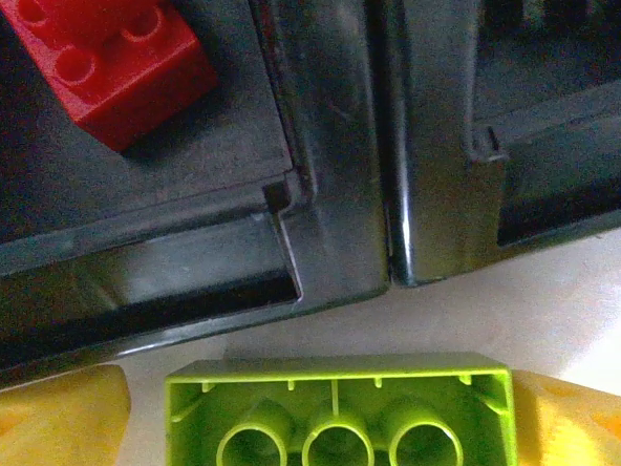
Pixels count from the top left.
The picture puts the spot at [211, 63] at a depth of 4 inches.
Checking the green brick seen at [340, 423] against the bin seen at [335, 141], the one with less depth is the bin.
The spot at [483, 378] is at a depth of 3 inches.
Relative to the camera, the spot at [584, 255] sits at a depth of 4 inches.
